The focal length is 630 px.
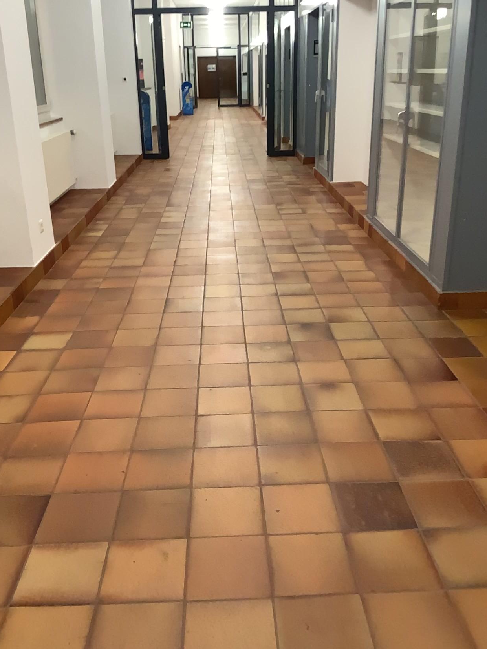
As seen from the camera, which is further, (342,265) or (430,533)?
(342,265)

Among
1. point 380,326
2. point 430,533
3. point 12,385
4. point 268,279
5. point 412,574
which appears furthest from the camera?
point 268,279

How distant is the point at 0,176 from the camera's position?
166 inches

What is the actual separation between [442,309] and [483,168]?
0.85 m

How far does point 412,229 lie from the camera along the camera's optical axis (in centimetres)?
443

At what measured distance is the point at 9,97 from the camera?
4.06 m

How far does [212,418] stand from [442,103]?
7.71 ft

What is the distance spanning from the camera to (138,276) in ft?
14.8

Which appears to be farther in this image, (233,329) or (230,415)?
(233,329)

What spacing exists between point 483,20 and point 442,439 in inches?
89.4

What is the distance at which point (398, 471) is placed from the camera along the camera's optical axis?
234 centimetres

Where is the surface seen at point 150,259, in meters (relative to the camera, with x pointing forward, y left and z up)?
(4.88, 0.72, 0.51)

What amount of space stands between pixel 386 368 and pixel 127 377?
1279 millimetres

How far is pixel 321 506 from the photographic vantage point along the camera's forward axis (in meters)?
2.17

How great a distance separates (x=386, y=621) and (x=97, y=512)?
0.99 m

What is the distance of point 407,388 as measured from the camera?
2.92m

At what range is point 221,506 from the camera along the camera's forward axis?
2.18 meters

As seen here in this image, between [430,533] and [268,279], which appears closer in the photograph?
[430,533]

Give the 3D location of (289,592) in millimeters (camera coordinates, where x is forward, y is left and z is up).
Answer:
(1826, -130, -762)

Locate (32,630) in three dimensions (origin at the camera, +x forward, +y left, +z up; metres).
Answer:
(1.71, 0.56, -0.82)

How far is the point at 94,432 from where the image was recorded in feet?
8.60

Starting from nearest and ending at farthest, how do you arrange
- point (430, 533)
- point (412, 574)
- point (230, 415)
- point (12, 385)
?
point (412, 574) → point (430, 533) → point (230, 415) → point (12, 385)

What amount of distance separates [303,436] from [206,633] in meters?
1.01
